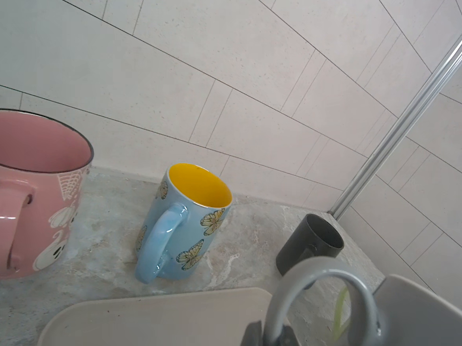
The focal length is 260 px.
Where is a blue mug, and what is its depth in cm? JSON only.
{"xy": [191, 203], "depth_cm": 27.7}
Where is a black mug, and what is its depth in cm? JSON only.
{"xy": [315, 239], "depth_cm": 42.0}
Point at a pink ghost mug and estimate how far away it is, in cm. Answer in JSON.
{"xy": [20, 157], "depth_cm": 24.7}
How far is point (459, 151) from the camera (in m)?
0.681
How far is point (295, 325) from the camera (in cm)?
38.8
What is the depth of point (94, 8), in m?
0.335
